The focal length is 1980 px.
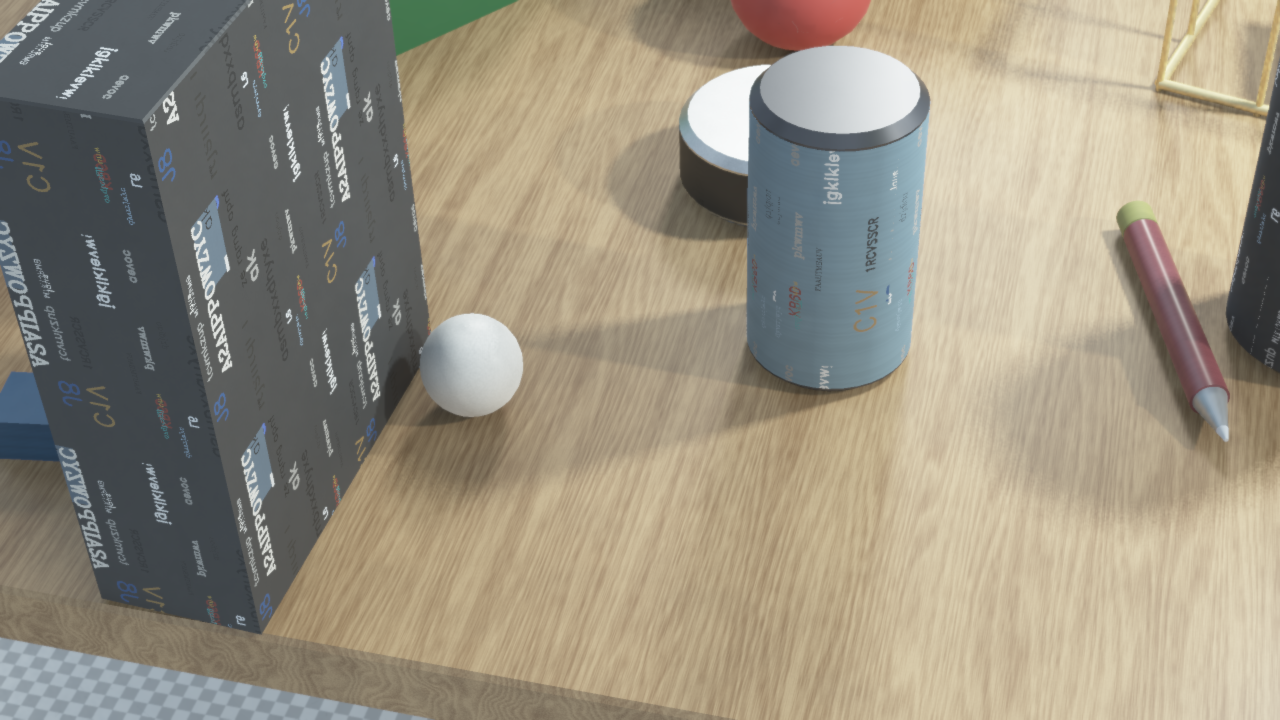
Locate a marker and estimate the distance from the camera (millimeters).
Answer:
[1175, 315], 783 millimeters

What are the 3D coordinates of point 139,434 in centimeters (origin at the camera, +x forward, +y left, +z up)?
(63.7, 16.1, -2.4)

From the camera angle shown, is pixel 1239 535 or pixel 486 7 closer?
pixel 1239 535

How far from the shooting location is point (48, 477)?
75.2 cm

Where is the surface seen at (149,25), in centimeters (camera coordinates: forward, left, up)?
(58.7, 14.6, 9.9)

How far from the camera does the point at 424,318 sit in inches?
31.05

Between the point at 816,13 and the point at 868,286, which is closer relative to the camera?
the point at 868,286

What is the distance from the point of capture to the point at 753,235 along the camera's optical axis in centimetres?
75.0

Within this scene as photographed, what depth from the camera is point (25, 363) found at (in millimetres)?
803

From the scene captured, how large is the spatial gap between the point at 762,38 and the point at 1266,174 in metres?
0.29

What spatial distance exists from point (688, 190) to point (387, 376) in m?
0.18

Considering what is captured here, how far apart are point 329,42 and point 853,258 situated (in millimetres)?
207

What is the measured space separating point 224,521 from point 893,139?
10.50 inches

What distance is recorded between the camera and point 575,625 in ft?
2.26

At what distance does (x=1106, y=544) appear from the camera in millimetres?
710

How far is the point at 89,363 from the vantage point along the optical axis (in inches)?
24.47

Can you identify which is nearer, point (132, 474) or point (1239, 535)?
point (132, 474)

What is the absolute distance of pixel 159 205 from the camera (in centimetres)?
56.7
